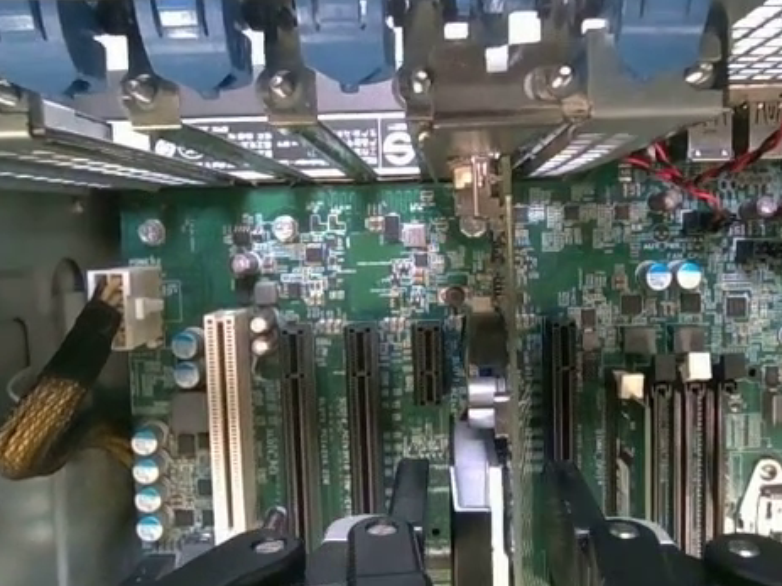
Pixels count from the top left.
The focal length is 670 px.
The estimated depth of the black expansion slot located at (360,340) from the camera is 8 inches.
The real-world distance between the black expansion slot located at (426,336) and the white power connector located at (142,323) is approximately 3 inches.
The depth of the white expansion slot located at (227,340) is 8 inches.
